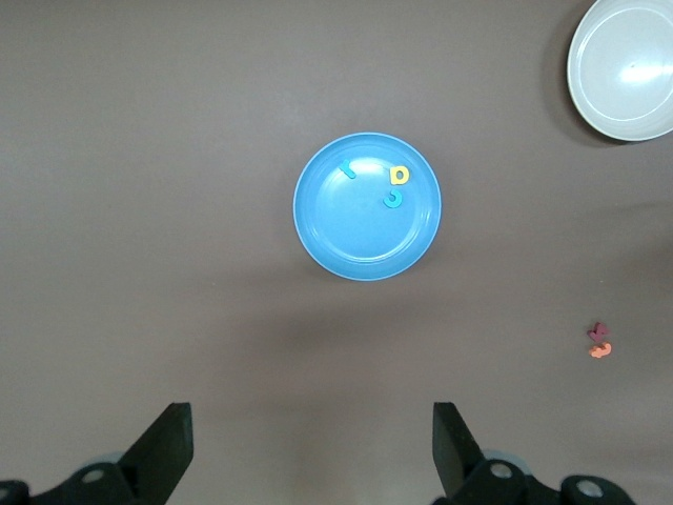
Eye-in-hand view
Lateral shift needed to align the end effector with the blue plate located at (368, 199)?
The lateral shift required before the jaws line up with the blue plate located at (368, 199) is 49 mm to the right.
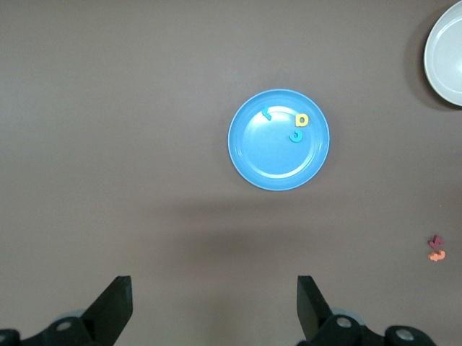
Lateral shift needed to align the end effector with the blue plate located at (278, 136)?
The lateral shift required before the jaws line up with the blue plate located at (278, 136) is 100 mm to the right.
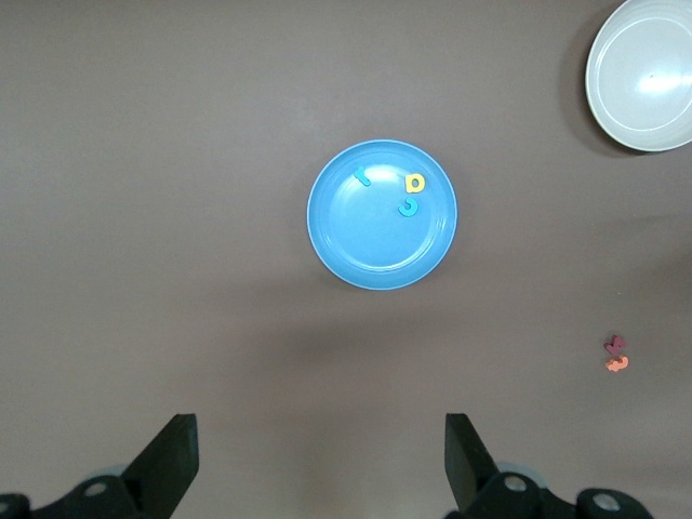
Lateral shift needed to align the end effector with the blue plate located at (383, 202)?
The lateral shift required before the jaws line up with the blue plate located at (383, 202) is 55 mm to the right.
